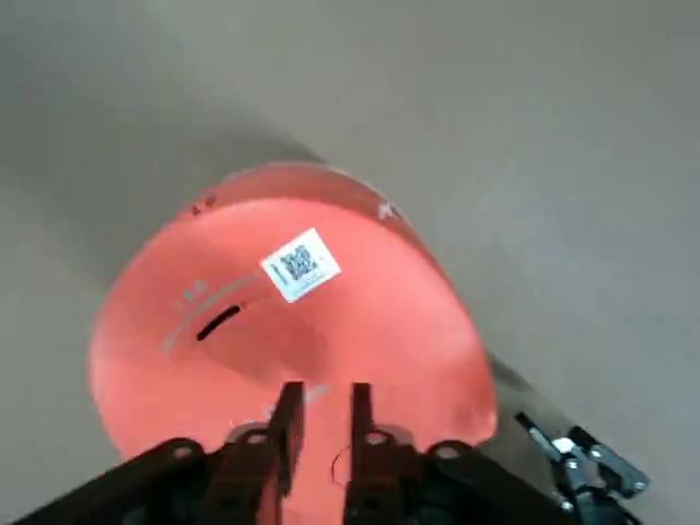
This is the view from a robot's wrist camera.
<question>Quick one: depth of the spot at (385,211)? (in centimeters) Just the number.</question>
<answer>18.6</answer>
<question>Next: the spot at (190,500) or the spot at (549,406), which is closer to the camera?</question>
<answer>spot at (190,500)</answer>
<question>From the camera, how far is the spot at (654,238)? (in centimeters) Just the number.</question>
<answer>34.7</answer>
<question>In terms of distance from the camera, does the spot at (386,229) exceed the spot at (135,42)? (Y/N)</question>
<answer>N.</answer>
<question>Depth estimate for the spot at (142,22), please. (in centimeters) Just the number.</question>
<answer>28.1</answer>
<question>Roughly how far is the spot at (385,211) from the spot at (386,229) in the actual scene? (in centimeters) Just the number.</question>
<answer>2.3</answer>
